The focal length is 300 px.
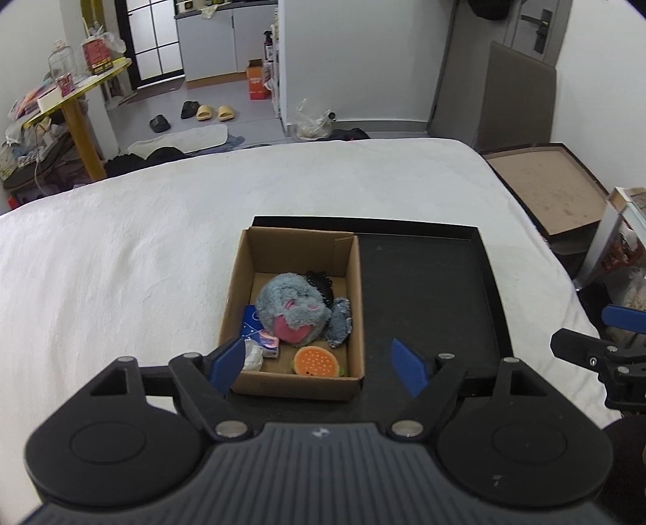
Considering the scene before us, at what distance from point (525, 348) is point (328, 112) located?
152.7 cm

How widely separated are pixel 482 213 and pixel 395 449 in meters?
0.643

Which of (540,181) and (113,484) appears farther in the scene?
(540,181)

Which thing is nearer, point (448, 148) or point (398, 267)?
point (398, 267)

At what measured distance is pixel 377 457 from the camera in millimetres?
50

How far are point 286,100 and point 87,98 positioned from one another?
1.137 meters

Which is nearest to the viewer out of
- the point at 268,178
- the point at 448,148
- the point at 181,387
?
the point at 181,387

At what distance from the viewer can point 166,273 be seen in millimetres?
475

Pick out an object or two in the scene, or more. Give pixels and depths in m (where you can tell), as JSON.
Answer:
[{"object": "black tray", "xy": [427, 291], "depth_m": 0.456}, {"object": "crumpled clear wrapper", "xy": [254, 355]}, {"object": "bed", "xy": [120, 250], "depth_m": 0.505}, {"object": "grey plush", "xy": [292, 309], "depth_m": 0.349}, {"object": "blue packet", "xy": [258, 330], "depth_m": 0.372}, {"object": "orange toy", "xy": [317, 361], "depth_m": 0.345}]

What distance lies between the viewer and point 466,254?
1.650ft

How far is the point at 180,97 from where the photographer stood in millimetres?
2067

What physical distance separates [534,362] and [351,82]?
61.95 inches

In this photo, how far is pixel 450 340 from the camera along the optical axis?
40.5 centimetres

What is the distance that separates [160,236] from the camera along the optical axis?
529 millimetres

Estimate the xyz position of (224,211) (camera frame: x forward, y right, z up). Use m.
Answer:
(0.570, -0.189, 0.114)

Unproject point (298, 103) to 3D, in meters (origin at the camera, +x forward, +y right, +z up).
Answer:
(1.460, -0.112, 0.899)

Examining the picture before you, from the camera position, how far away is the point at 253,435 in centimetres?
5.9

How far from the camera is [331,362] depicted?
0.344 m
